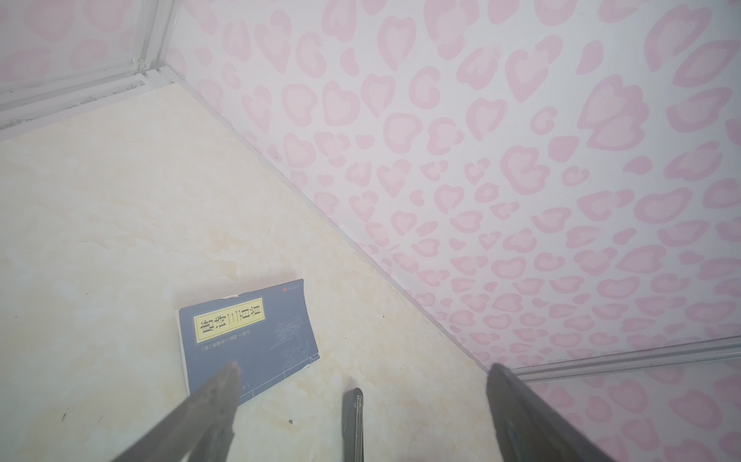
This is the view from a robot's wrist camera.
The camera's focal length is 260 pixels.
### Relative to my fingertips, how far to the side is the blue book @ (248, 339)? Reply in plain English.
Taken left-right from the claw, the blue book @ (248, 339) is located 153 millimeters left.

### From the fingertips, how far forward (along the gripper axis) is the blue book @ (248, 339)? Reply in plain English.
The remaining forward travel before the fingers are even with the blue book @ (248, 339) is 200 millimeters.

